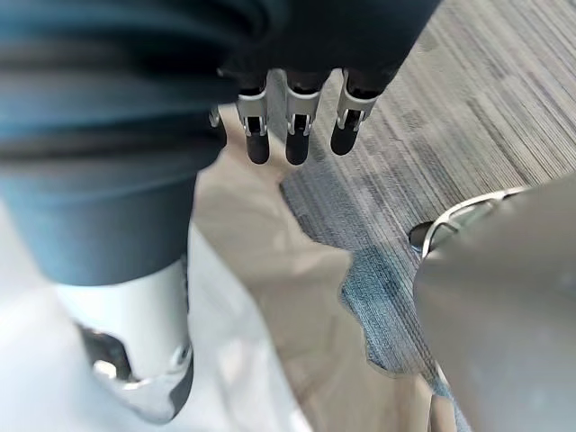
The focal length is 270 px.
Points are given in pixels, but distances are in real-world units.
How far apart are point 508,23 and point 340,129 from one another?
2.113ft

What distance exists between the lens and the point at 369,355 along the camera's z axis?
53.5 centimetres

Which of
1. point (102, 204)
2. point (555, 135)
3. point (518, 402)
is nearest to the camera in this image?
point (102, 204)

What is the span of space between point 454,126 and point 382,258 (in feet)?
0.96

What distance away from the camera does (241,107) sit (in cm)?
12.8

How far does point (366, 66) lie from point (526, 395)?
0.21 metres

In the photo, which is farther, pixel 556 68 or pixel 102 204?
pixel 556 68

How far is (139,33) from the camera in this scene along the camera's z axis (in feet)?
0.13

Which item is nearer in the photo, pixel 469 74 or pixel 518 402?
pixel 518 402

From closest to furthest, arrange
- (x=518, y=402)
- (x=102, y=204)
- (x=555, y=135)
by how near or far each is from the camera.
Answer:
(x=102, y=204)
(x=518, y=402)
(x=555, y=135)

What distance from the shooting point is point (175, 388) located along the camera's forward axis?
96 millimetres

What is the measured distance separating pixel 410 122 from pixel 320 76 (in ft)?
1.76

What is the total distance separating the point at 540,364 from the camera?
0.16 meters

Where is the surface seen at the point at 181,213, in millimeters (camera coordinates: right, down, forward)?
(-22, -3, 61)

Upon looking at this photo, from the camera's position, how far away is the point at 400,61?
0.08m

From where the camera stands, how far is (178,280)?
69 mm

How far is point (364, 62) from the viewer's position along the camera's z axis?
0.246 ft

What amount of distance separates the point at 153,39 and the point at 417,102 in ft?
2.08

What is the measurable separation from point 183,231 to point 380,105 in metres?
0.61

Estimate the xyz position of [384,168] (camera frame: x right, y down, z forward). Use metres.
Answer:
(0.215, -0.120, 0.561)

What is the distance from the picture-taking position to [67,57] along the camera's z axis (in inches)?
1.49

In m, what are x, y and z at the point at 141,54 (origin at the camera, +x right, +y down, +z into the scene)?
(-0.021, -0.027, 0.042)

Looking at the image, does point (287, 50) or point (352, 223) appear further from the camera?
point (352, 223)
